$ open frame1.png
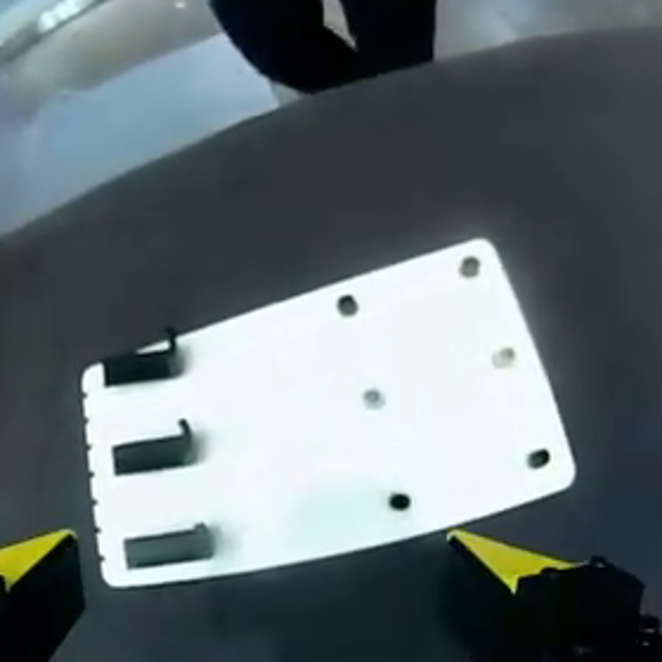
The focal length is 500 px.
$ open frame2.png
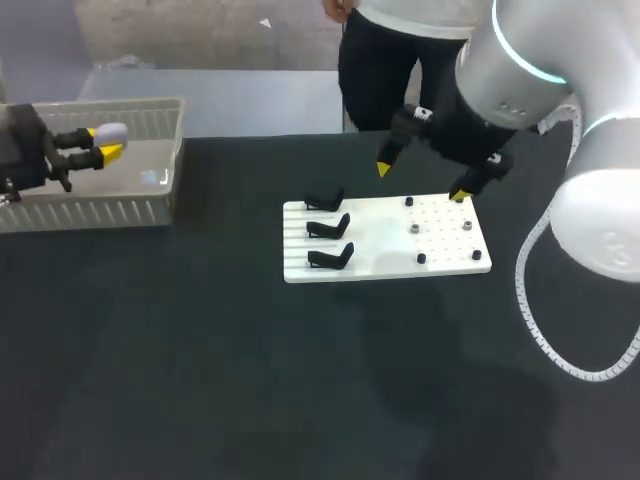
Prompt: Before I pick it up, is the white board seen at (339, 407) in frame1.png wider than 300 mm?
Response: No

